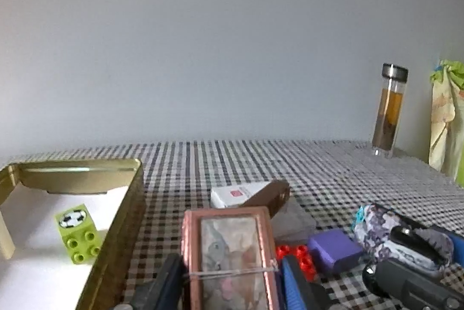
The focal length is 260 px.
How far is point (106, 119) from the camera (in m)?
0.457
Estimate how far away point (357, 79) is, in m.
0.528
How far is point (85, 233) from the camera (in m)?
0.184
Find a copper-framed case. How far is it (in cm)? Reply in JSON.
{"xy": [203, 227], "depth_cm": 12.0}
